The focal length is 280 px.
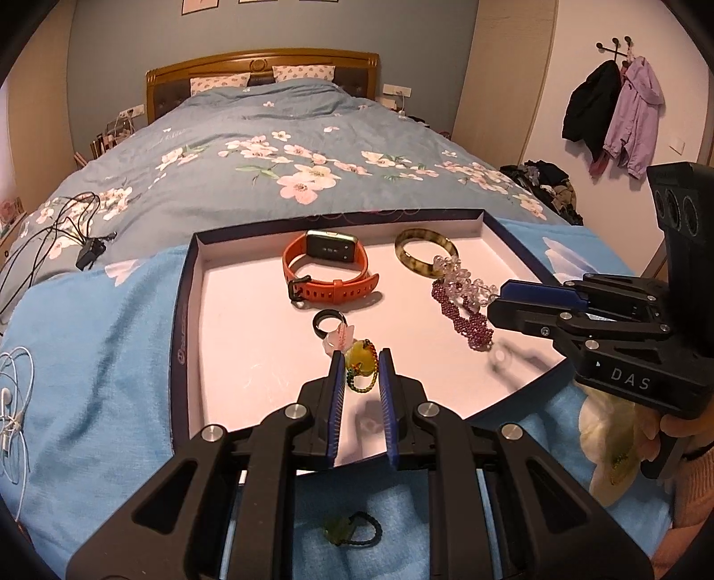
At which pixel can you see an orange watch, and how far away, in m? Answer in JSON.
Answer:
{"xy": [327, 270], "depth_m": 0.219}

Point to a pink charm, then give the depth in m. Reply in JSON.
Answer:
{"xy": [340, 340], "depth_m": 0.162}

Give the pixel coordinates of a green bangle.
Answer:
(424, 250)

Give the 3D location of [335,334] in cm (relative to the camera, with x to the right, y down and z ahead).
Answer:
(-1.5, 2.9, 16.6)

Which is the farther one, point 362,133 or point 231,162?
point 362,133

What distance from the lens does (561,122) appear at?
1152 mm

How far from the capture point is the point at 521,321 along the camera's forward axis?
13.1 cm

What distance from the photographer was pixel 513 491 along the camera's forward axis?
1.77 inches

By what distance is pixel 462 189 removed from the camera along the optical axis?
0.615m

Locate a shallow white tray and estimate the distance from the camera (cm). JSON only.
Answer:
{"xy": [232, 358], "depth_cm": 15.3}

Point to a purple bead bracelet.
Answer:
(465, 316)

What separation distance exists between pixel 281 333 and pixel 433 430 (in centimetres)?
12.5

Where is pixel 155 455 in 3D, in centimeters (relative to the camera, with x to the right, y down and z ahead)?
(-11.2, 9.2, 9.7)

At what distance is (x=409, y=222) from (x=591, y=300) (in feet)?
0.586

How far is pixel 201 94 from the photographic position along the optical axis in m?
1.220

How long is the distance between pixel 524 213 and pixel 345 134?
2.244 feet

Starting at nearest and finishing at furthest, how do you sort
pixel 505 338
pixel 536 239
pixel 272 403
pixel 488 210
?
pixel 272 403 < pixel 505 338 < pixel 536 239 < pixel 488 210

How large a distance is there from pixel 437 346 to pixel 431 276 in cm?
7.1

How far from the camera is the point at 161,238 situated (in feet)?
1.041

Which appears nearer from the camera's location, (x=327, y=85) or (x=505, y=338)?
(x=505, y=338)

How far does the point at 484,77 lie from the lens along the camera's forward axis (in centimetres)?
160.3

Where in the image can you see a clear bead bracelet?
[465,281]

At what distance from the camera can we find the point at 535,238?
1.035 ft
